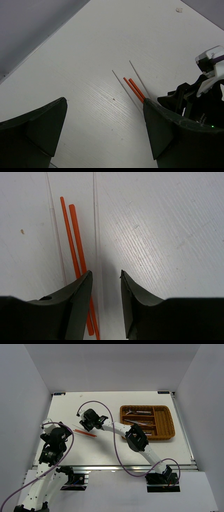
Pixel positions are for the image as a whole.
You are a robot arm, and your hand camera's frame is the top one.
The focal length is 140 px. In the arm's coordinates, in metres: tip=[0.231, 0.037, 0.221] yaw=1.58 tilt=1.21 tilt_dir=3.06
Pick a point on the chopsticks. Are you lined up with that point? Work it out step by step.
Chopsticks: pixel (135, 90)
Going straight down, the gripper lands at: (89, 117)
Offset right in the picture: about 0.127 m
Offset up in the picture: about 0.080 m
Picture right, in the arm's axes = (cos(yaw), sin(yaw)) = (cos(1.58), sin(1.58)) = (-0.009, 1.000)
Picture up, in the arm's axes = (-sin(yaw), cos(yaw)) = (-1.000, -0.009)
Move = offset right * picture right + offset up * picture up = 0.127 * (-0.009, 1.000) + 0.080 * (-1.000, -0.009) = (-0.081, 0.126) m
Target = tip + move = (0.231, 0.037) + (-0.081, 0.126) = (0.150, 0.163) m
Distance to move = sqrt((-0.081)^2 + 0.126^2) = 0.150 m
Lined up (within 0.02 m)? 0.150 >= 0.02, so no
